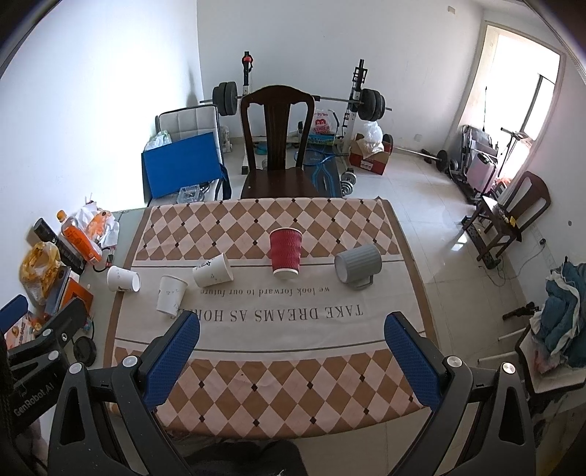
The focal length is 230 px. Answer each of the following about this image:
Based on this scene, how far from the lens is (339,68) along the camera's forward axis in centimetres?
168.3

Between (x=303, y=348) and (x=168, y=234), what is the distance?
53.8cm

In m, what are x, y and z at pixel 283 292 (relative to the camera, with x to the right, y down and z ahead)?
(-0.020, 0.112, 0.569)

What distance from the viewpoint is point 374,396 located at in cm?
41.9

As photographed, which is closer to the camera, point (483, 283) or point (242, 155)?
point (483, 283)

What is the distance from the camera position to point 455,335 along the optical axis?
1182 millimetres

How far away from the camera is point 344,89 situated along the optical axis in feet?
6.18

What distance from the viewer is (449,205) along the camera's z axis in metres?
1.97

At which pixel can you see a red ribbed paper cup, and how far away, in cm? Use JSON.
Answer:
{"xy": [286, 251], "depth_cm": 55.9}

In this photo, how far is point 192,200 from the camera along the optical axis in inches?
45.13

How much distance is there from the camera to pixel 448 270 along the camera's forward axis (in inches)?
59.01

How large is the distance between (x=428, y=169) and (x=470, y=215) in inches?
32.07

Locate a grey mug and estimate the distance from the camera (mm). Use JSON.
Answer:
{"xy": [358, 264], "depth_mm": 540}

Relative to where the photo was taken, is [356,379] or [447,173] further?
[447,173]

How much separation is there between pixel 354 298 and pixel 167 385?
0.55m

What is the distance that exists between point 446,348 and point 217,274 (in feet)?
4.85

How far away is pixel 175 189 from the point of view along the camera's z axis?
1.17 m

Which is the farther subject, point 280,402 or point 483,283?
point 483,283

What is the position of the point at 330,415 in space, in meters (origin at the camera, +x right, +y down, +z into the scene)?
(0.088, 0.368, 0.395)
